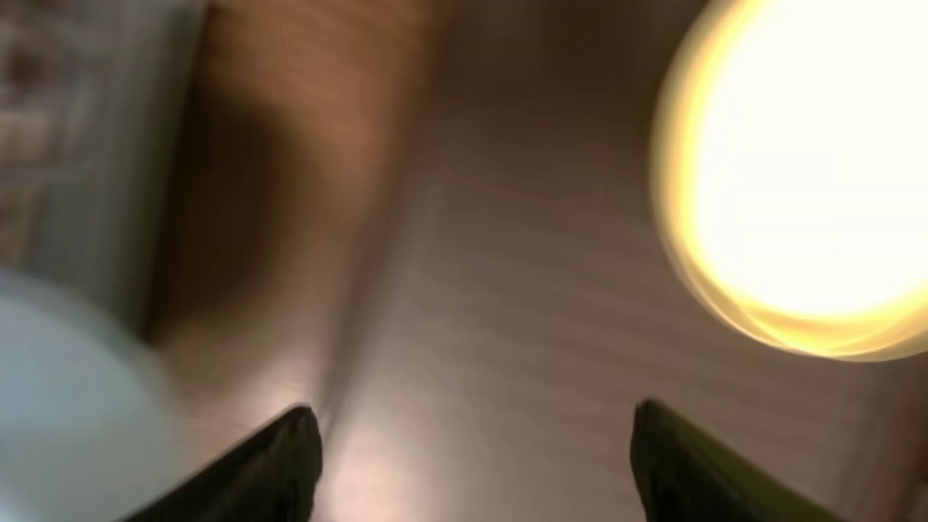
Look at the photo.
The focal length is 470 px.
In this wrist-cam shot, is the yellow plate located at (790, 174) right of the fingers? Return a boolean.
True

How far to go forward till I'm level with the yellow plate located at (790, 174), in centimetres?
15.0 cm.

